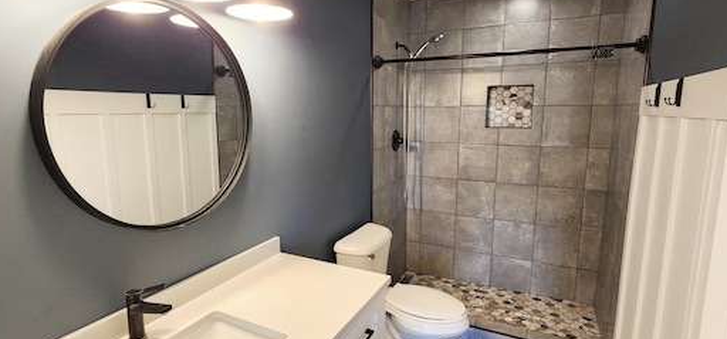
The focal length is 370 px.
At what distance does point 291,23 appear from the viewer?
170cm

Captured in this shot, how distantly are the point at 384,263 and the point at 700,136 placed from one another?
163 cm

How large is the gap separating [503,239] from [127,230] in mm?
2649

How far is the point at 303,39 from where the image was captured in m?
1.79

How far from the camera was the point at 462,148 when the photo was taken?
3001 millimetres

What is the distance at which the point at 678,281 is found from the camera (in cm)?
109

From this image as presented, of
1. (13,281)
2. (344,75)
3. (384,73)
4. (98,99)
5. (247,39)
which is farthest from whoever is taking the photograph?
(384,73)

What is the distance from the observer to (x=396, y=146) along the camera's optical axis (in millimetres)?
2964

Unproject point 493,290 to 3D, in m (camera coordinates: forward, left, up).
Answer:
(3.02, -1.03, -0.97)

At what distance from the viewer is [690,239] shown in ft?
3.44

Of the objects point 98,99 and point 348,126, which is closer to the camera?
point 98,99

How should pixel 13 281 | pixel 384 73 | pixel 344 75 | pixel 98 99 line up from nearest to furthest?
pixel 13 281, pixel 98 99, pixel 344 75, pixel 384 73

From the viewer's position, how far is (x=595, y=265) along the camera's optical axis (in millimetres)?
2735

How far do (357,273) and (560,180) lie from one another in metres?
1.93

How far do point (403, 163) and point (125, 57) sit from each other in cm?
232

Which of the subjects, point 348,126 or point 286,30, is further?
point 348,126

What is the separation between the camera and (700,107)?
39.0 inches

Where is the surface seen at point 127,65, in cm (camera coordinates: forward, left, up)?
(108, 71, 31)

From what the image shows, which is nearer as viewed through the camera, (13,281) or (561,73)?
(13,281)

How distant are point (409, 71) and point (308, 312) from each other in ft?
7.51

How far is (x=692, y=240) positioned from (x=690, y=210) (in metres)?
0.08

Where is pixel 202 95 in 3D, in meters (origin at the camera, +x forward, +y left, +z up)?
(1.33, 0.59, 0.27)

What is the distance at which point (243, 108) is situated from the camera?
1.46 metres
